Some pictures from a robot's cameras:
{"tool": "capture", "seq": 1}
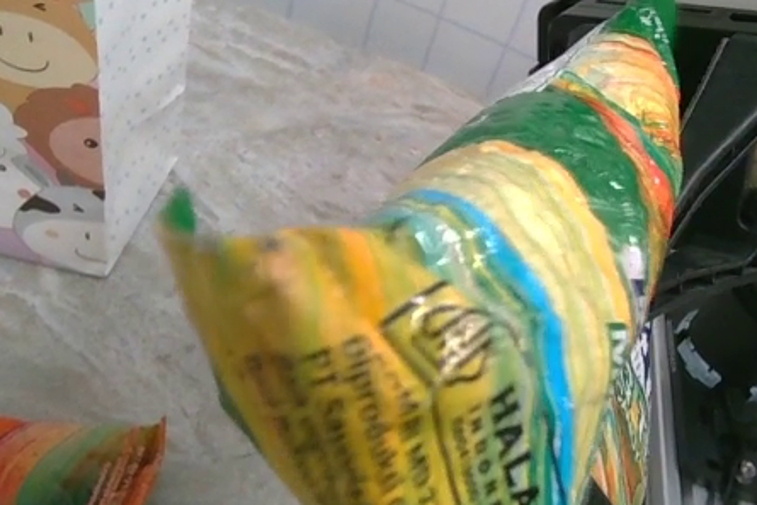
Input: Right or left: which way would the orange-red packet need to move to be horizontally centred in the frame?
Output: Right
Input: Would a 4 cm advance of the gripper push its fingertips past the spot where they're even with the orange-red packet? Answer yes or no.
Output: No
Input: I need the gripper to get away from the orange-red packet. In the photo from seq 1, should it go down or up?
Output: Up
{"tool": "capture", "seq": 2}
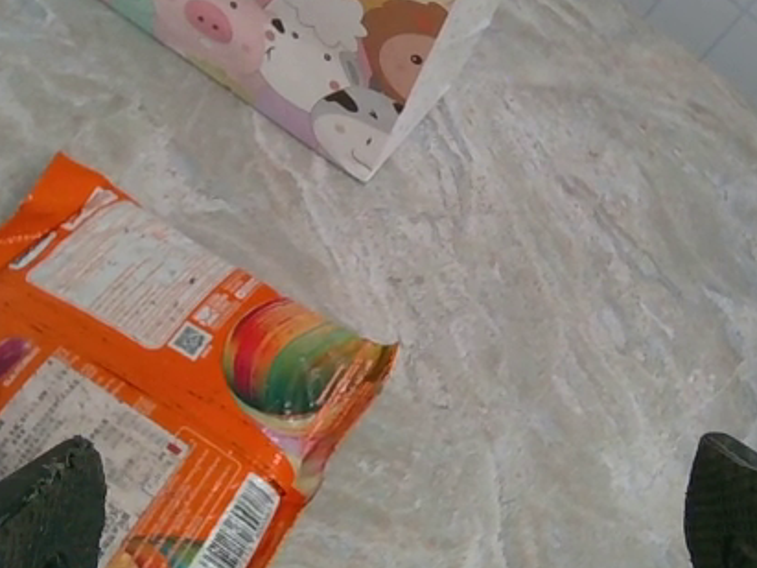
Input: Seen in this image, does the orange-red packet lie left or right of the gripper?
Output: Left
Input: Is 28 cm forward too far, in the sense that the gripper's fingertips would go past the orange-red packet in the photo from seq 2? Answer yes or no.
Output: Yes
